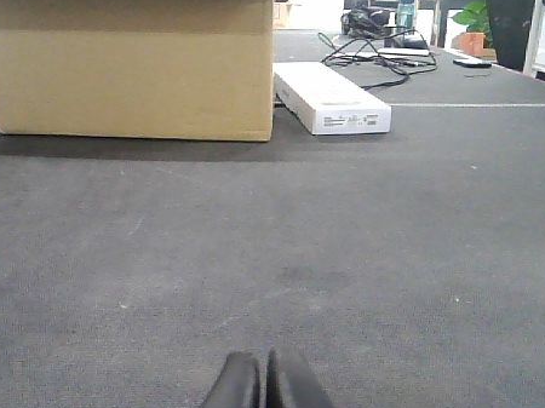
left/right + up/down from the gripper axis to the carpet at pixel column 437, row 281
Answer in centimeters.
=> 16.0 centimeters to the right, then 16.1 centimeters down.
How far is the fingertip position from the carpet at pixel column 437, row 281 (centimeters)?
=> Around 44.8 centimeters.
